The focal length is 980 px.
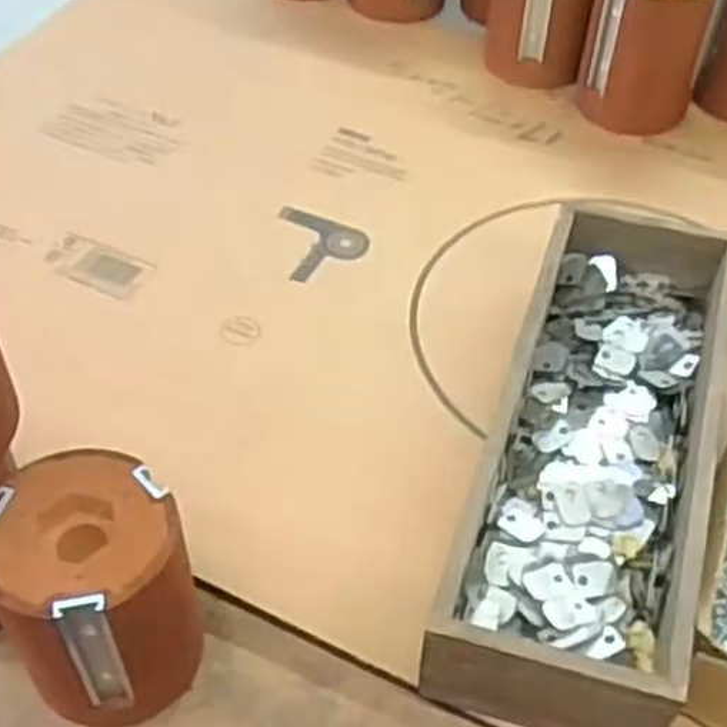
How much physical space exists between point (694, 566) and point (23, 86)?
0.568 meters

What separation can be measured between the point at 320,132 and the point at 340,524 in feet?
1.042

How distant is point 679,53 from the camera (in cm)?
65.9

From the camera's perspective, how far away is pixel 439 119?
2.316ft

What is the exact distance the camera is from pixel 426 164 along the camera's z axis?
0.672 meters

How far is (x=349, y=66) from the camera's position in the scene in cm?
75.2

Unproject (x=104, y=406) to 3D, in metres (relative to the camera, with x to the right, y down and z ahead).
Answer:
(-0.137, 0.024, 0.518)

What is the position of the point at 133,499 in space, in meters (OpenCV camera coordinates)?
(-0.091, 0.054, 0.384)

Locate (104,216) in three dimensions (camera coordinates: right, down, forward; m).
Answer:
(-0.164, -0.092, 0.628)

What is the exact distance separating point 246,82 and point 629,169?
282mm

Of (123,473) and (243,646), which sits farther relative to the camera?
(243,646)

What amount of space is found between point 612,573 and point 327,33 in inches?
20.22

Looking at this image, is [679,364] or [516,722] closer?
[516,722]

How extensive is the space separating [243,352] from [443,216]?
6.53 inches

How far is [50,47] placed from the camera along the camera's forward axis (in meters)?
0.751

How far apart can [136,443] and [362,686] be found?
0.564ft

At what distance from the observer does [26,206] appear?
62.9cm

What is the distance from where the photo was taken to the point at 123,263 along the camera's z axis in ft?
1.962

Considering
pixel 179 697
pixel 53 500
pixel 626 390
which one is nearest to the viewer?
pixel 53 500

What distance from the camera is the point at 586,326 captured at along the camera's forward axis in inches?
21.15

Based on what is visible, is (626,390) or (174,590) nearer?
(174,590)

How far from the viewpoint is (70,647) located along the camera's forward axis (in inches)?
14.80

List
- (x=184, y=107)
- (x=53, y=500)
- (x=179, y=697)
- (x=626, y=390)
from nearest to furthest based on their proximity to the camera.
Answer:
(x=53, y=500)
(x=179, y=697)
(x=626, y=390)
(x=184, y=107)
